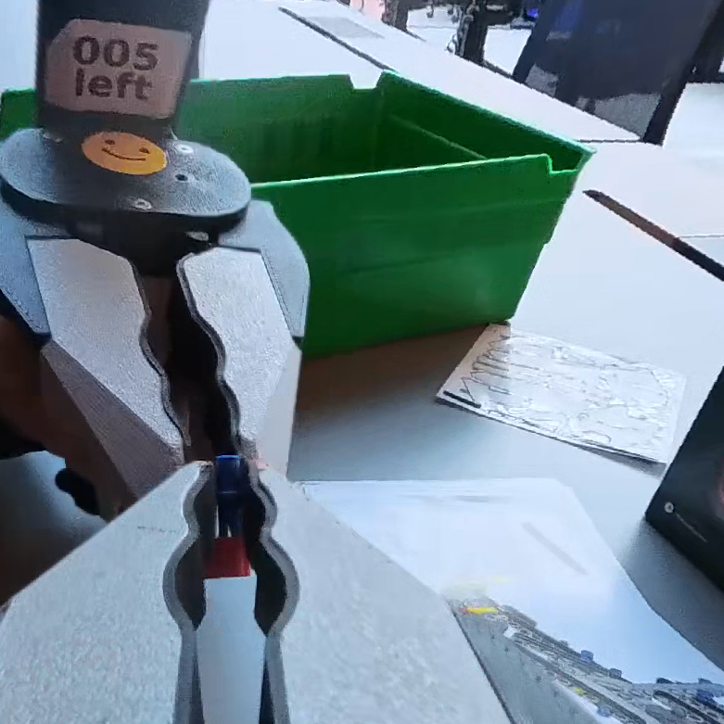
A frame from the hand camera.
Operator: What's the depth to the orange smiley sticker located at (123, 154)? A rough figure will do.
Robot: 0.24 m
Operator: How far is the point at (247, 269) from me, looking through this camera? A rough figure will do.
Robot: 0.21 m
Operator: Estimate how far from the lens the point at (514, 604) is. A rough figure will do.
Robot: 0.29 m
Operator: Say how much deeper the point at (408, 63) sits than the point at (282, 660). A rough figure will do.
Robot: 1.23 m
